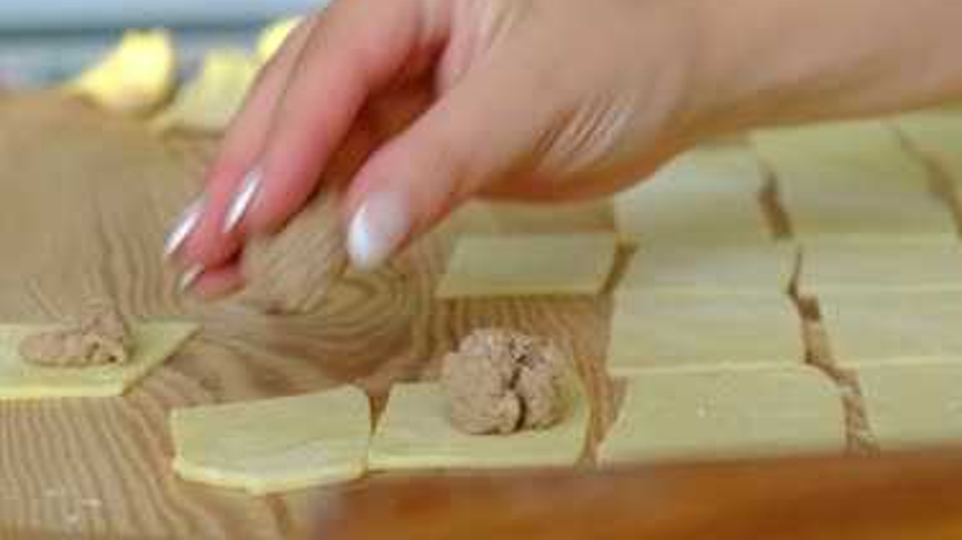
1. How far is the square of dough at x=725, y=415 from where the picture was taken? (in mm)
737 mm
